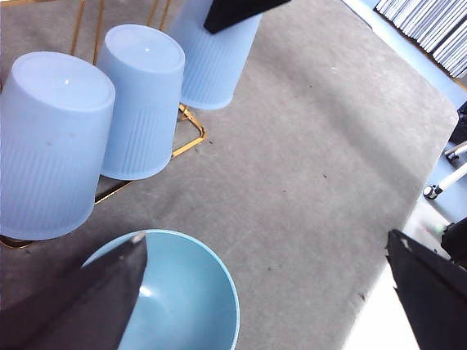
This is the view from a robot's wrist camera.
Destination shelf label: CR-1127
> Is the bowl at pixel <177, 293> still farther away than 9 centimetres along the line the tool tip is pointing? True or false?
true
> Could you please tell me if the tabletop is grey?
Yes, the tabletop is grey.
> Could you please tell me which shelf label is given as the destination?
The destination shelf label is CR-1127.
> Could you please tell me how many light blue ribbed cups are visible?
Three cups
> Please state the horizontal and vertical adjustment that aligns the gripper's axis with the bowl at pixel <177, 293>. I need it in cm.
7.7 centimetres to the left, then 14.8 centimetres down
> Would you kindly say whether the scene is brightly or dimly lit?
Brightly lit
